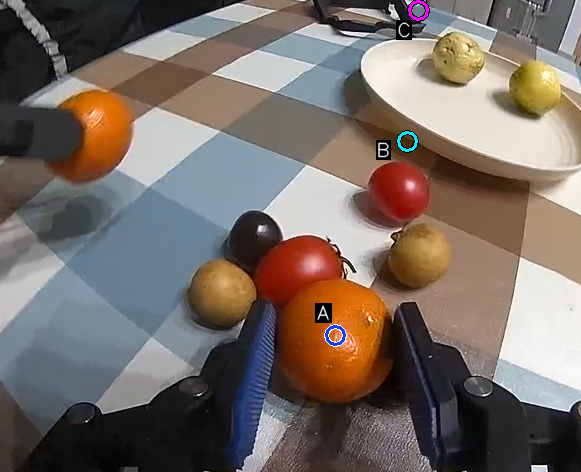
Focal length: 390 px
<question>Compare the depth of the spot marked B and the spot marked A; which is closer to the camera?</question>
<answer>spot marked A</answer>
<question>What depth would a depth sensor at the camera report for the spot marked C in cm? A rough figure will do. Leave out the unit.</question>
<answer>49</answer>
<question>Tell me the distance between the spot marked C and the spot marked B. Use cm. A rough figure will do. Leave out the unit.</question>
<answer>38</answer>
